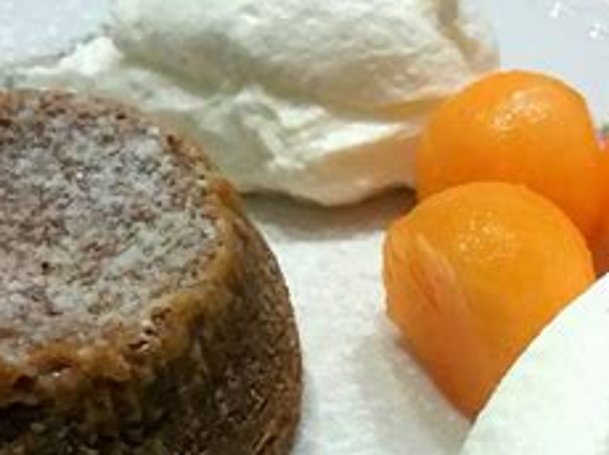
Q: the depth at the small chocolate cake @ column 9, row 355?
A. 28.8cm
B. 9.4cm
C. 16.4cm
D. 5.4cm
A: A
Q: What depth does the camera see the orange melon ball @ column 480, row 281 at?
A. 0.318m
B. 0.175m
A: A
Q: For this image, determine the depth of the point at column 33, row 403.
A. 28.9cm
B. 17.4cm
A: A
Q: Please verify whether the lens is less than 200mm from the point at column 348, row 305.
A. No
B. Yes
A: A
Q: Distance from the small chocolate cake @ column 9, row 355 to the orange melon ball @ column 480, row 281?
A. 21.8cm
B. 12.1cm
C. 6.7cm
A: C
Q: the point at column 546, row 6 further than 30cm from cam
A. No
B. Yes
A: B
